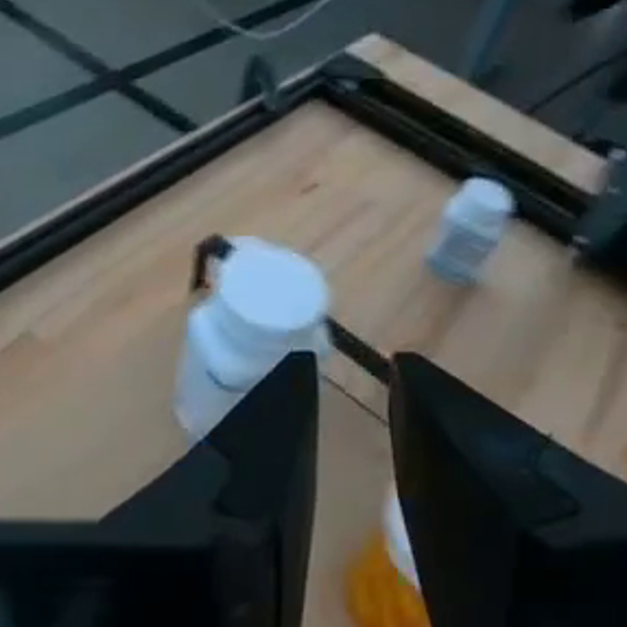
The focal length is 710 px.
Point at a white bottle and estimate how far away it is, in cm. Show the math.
Pixel: (479, 208)
Edges: (445, 278), (493, 183)
Apparent size = √((493 - 445)² + (278 - 183)²) = 106 px
Physical size ≈ 9.3 cm
Distance from the camera = focal length × physical size / apparent size = 710 × 9.3 / 106 = 62.3 cm
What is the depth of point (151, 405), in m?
0.464
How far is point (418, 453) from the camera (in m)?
0.090
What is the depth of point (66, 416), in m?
0.447
